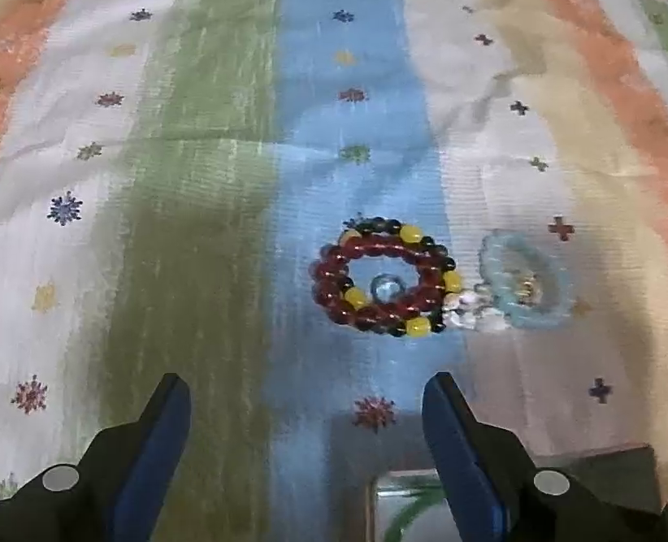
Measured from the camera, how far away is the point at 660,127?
40.7 centimetres

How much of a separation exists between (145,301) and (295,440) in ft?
0.359

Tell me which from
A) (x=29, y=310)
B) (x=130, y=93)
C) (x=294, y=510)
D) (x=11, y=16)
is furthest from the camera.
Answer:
(x=11, y=16)

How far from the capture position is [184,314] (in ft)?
0.855

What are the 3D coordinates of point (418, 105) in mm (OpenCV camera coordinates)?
(65, -126, 364)

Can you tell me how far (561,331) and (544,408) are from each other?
5.1cm

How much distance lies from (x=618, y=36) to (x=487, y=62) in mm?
241

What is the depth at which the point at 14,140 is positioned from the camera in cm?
30.4

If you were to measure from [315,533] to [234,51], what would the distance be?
1.149ft

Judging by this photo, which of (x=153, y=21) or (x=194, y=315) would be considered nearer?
(x=194, y=315)

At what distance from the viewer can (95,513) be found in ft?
0.216

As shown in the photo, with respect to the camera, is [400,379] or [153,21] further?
[153,21]

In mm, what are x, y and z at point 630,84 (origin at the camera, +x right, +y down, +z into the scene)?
(317, -194, 437)

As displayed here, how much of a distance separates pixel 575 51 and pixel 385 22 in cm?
20.5

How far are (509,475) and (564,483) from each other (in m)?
0.010

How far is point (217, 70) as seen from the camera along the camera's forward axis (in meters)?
0.361

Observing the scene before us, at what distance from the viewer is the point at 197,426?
23.0cm

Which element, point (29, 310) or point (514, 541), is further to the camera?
point (29, 310)

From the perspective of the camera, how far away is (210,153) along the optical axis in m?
0.316

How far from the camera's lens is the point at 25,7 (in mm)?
387

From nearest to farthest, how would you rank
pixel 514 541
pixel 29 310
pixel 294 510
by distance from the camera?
pixel 514 541 < pixel 294 510 < pixel 29 310

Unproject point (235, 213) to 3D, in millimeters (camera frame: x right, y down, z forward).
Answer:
(-60, -35, 297)

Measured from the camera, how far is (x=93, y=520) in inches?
2.54
